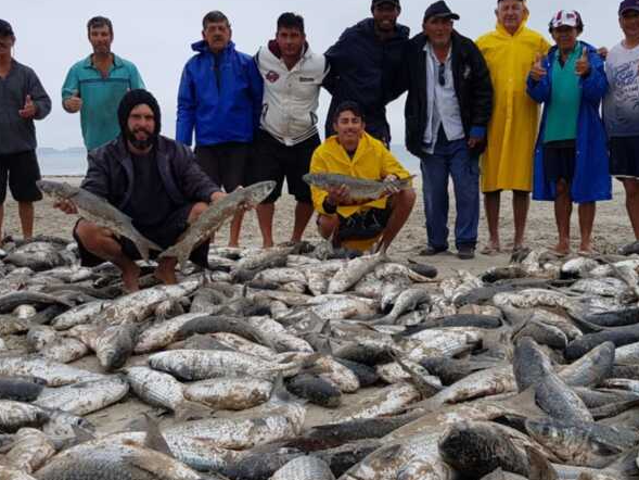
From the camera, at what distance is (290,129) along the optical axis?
1056cm

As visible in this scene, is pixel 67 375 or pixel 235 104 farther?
pixel 235 104

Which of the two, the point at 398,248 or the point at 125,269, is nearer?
the point at 125,269

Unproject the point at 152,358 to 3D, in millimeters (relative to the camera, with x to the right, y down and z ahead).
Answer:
(-1172, 839, 5902)

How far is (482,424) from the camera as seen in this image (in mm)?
3479

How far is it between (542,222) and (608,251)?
5702 millimetres

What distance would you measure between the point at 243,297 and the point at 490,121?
4.34 m

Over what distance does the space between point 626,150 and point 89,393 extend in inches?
264

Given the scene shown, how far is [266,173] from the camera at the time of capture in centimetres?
1072

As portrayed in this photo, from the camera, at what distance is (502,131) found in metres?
10.2

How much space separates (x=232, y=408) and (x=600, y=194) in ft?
20.2

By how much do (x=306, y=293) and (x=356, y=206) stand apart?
1916 millimetres

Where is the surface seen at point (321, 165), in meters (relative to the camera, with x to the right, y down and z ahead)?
(0.03, -0.87, 9.93)

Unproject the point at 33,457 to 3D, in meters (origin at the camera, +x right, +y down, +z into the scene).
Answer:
(-1.40, 1.07, 4.12)

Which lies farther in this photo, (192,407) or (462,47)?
(462,47)

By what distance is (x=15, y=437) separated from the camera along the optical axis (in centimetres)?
452

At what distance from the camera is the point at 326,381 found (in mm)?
5160

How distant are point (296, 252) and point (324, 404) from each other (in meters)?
5.33

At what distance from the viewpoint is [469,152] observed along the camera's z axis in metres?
10.3

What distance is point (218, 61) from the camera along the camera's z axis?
10.5 metres

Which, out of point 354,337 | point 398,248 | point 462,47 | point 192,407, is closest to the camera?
point 192,407

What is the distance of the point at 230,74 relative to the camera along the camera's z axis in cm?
1046

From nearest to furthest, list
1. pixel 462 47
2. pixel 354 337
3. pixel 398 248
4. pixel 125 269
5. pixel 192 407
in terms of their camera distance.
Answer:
pixel 192 407 → pixel 354 337 → pixel 125 269 → pixel 462 47 → pixel 398 248
